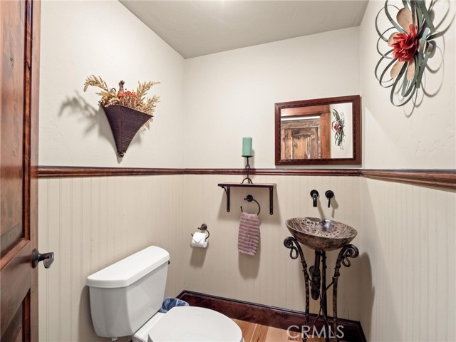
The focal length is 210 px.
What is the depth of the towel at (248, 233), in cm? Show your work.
Edge pixels: (250, 213), (247, 255)
Actual size ≈ 35.0 cm
Apparent size = √((250 − 247)² + (255 − 213)²) = 42 px
Distance from the camera = focal length × actual size / apparent size = 210 × 35.0 / 42 = 175.0 cm
